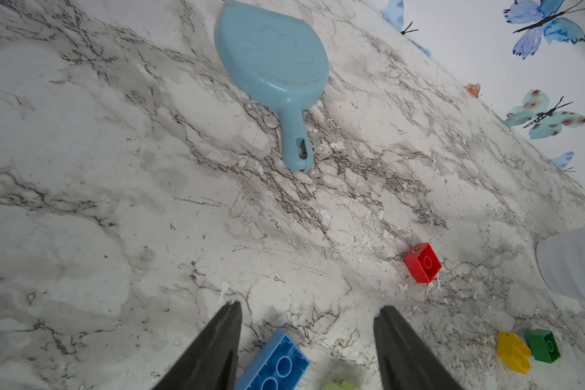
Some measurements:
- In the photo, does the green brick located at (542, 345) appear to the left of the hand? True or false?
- false
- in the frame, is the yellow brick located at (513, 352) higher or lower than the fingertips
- lower
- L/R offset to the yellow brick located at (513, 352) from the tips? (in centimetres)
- 26.3 cm right
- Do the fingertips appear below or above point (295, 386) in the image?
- above
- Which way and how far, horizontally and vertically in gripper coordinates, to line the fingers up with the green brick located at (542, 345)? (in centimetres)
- 32.7 cm right, then 25.9 cm down
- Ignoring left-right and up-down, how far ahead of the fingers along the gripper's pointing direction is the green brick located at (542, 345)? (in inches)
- 5.5 in
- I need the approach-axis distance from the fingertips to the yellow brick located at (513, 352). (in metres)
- 0.118 m
